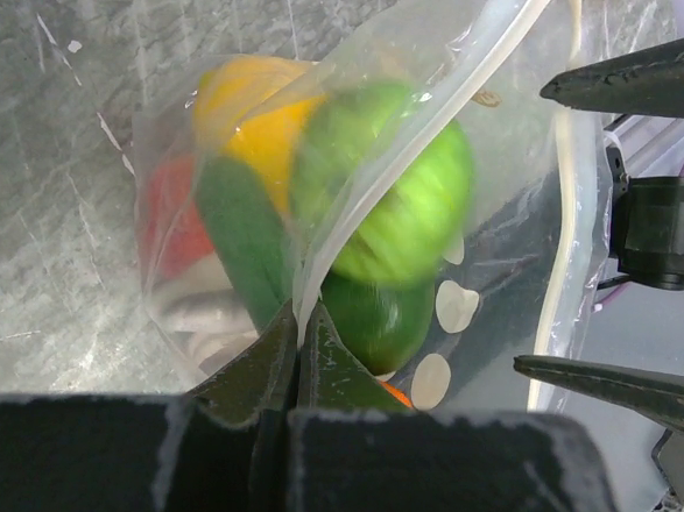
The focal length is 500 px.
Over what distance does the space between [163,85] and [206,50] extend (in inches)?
1.44

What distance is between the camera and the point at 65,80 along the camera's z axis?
0.916 ft

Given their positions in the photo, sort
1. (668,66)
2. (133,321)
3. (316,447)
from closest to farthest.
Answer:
1. (316,447)
2. (668,66)
3. (133,321)

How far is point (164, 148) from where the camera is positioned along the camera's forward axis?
31.0 centimetres

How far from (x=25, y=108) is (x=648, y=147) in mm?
604

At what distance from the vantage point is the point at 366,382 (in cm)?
8.7

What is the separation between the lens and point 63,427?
0.03m

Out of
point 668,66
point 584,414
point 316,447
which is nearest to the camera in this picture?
point 316,447

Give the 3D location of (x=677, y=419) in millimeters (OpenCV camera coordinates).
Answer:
(75, 37, 113)

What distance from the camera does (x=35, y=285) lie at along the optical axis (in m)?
0.28

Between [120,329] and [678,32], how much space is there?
0.68 meters

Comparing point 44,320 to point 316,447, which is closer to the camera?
point 316,447

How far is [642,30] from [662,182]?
9.81 inches

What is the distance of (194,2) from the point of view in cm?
30.9

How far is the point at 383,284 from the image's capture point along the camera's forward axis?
171mm

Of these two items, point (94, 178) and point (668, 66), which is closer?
point (668, 66)

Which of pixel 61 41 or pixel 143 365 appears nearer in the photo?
pixel 61 41

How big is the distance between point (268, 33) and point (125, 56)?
9.5cm

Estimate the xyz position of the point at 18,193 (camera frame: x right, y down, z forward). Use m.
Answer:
(-0.181, -0.035, 0.274)

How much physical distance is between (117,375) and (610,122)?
52.0 centimetres

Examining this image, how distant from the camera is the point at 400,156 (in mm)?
129

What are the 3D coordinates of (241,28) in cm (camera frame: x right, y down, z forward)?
(-6.6, -15.0, 32.6)

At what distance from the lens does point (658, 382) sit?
11.6 centimetres
